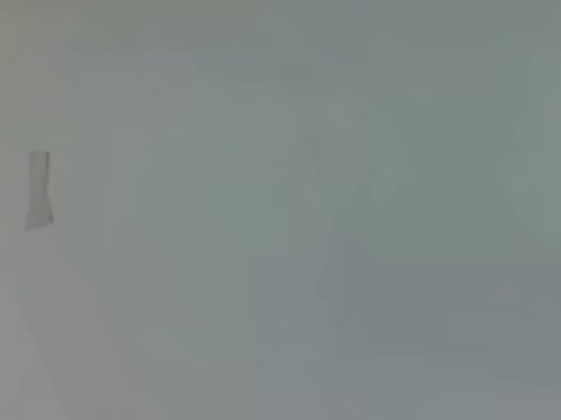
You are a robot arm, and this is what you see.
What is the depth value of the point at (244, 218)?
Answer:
18 inches, roughly.
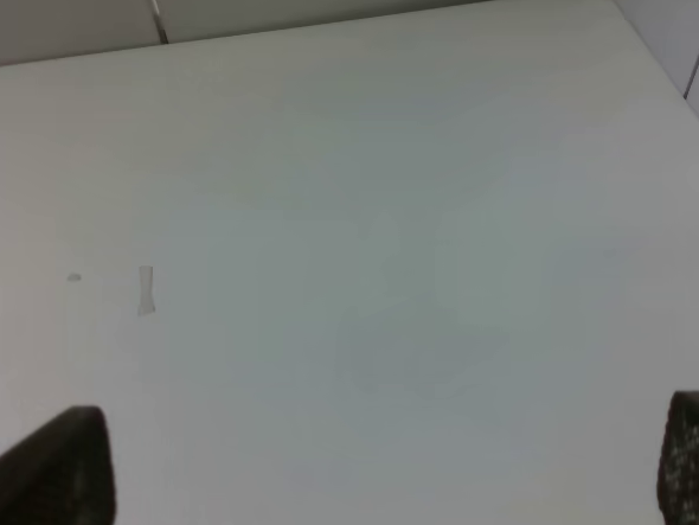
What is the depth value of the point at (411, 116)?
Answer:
23 inches, roughly.
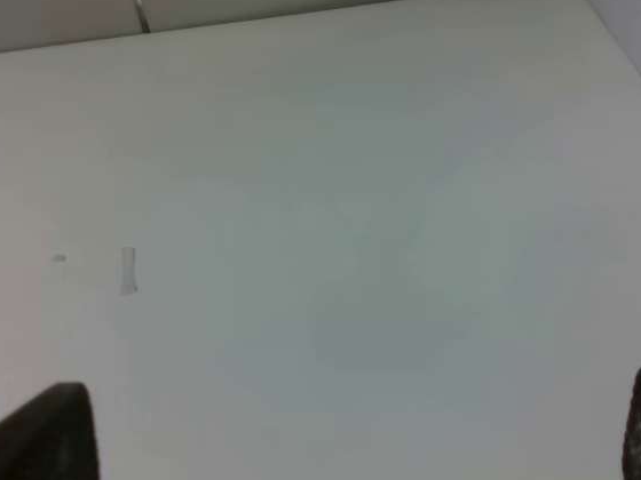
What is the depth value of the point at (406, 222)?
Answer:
20 inches, roughly.
